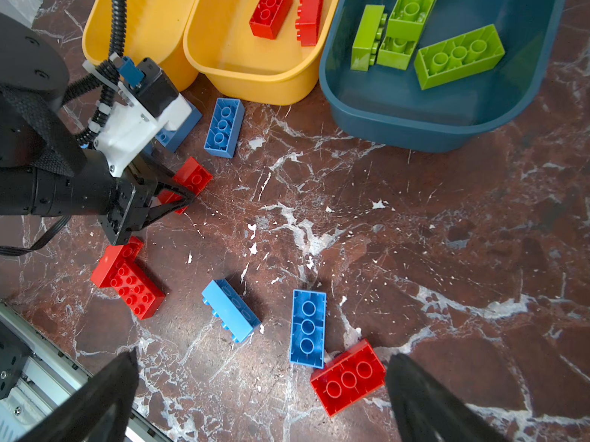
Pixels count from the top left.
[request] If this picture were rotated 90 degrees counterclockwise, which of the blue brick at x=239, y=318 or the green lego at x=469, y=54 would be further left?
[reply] the green lego
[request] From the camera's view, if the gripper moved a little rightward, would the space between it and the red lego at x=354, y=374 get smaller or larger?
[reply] smaller
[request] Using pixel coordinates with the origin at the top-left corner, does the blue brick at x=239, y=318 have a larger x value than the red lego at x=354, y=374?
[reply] no
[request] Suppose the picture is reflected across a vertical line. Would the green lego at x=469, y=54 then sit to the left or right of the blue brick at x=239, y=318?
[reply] left
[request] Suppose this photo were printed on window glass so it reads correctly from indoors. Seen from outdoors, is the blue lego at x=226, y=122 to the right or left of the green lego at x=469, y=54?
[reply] right
